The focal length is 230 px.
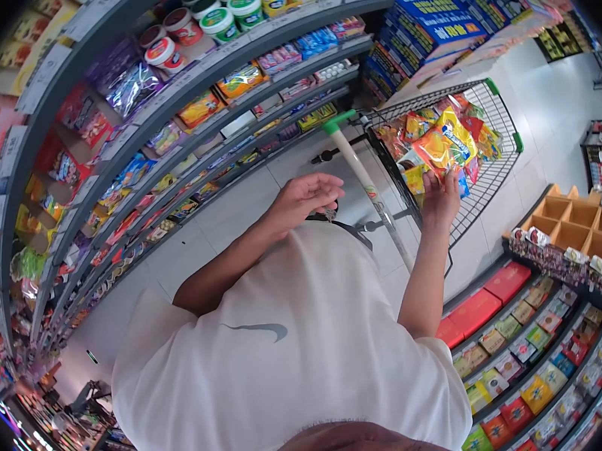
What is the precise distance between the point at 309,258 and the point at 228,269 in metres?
0.126

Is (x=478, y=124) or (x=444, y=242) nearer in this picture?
(x=444, y=242)

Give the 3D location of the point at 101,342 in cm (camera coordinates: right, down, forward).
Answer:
(-224.9, 129.4, 160.9)

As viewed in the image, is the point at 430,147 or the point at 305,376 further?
the point at 430,147

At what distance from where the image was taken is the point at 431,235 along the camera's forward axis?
0.382 metres

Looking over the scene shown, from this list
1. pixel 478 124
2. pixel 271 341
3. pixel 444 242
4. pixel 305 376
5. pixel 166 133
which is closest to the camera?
pixel 305 376

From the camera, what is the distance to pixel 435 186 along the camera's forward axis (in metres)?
0.417

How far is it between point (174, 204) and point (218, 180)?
28.2 cm

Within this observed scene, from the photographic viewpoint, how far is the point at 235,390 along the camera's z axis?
5.83 inches

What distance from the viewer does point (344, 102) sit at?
46.09 inches

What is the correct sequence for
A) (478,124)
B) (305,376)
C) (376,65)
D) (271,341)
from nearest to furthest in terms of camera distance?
(305,376)
(271,341)
(478,124)
(376,65)

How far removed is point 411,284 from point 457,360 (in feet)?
3.818

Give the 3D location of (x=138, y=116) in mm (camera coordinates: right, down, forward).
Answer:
(-295, -202, 310)

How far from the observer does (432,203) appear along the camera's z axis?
0.398 meters

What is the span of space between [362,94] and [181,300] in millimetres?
1197

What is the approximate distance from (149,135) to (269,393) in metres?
0.489

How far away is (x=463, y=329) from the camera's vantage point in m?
1.098

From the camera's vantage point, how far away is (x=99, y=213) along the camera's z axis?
53.6 cm

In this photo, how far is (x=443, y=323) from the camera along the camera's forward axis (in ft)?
4.106

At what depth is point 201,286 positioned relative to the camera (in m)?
0.338

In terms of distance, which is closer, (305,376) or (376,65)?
(305,376)

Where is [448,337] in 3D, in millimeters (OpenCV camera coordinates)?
(937, 700, 1114)

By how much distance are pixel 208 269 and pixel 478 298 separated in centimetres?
170.0
